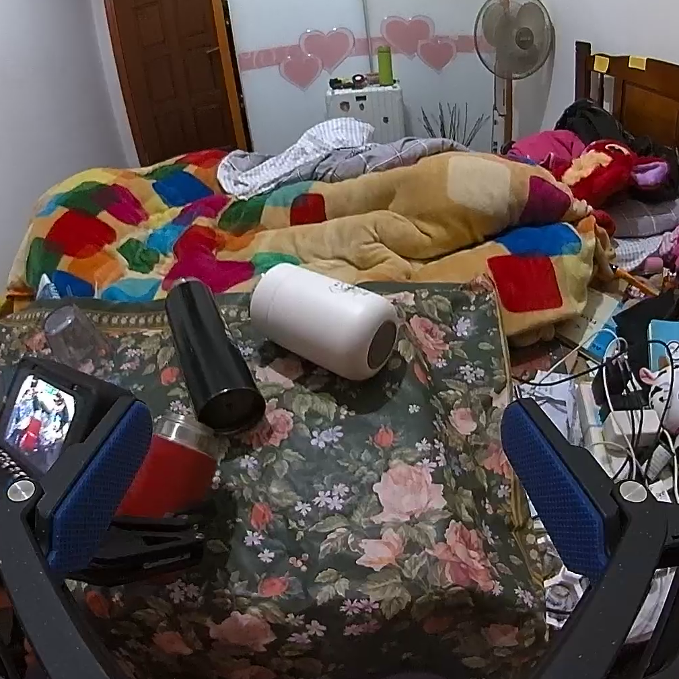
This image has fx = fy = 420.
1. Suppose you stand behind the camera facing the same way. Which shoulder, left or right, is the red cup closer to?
left
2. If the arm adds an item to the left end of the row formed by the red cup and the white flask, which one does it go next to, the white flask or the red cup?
the red cup
